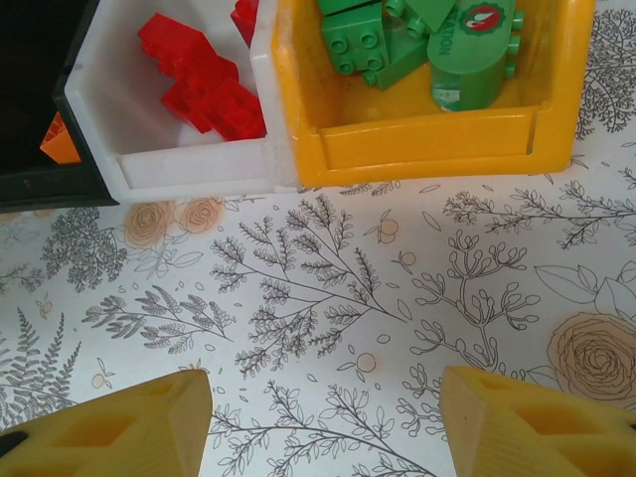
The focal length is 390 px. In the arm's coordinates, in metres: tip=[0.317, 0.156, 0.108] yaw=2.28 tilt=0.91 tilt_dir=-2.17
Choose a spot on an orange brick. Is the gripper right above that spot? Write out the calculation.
Orange brick: at (60, 139)
Where the gripper would land: (390, 398)
Error right in the picture ≈ -0.202 m
Error up in the picture ≈ 0.165 m
Picture right, in the arm's axes = (cos(yaw), sin(yaw)) = (cos(2.28), sin(2.28)) = (-0.651, 0.759)
Picture up, in the arm's axes = (-sin(yaw), cos(yaw)) = (-0.759, -0.651)
Move = error right · picture right + error up · picture up = -0.202 · (-0.651, 0.759) + 0.165 · (-0.759, -0.651) = (0.006, -0.261) m
Target = tip + move = (0.317, 0.156) + (0.006, -0.261) = (0.323, -0.105) m
Length of the move = √(0.006² + (-0.261)²) = 0.261 m
Lined up (within 0.02 m)? 0.261 ≥ 0.02, so no
